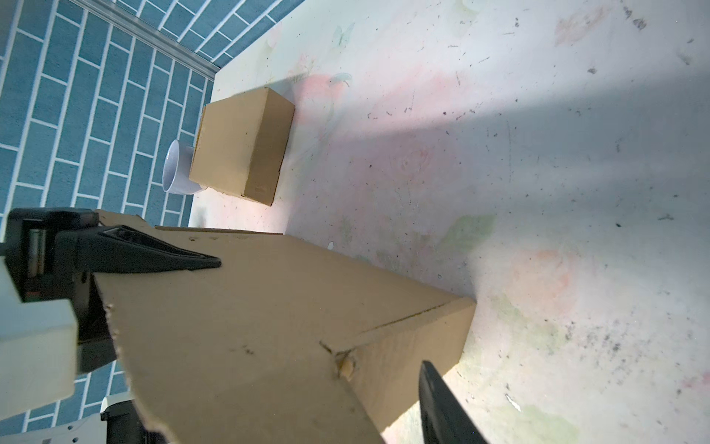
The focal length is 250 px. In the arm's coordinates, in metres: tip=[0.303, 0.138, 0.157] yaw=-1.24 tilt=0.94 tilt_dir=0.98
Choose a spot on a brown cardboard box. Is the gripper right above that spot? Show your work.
Brown cardboard box: pixel (245, 125)
Where the gripper would land: (454, 338)
Offset right in the picture ≈ -0.311 m
Offset up in the picture ≈ 0.283 m
Picture right, in the arm's axes = (cos(yaw), sin(yaw)) = (cos(-1.24), sin(-1.24)) = (0.325, -0.946)
Picture up, in the arm's axes = (-sin(yaw), cos(yaw)) = (0.946, 0.325)
Move = offset right × picture right + offset up × picture up = -0.311 × (0.325, -0.946) + 0.283 × (0.946, 0.325) = (0.167, 0.386) m
New position = tip + move = (0.303, 0.138) + (0.167, 0.386) = (0.470, 0.524) m
Length of the move = √(0.167² + 0.386²) = 0.421 m
Lined up (within 0.02 m)? 0.421 ≥ 0.02, so no
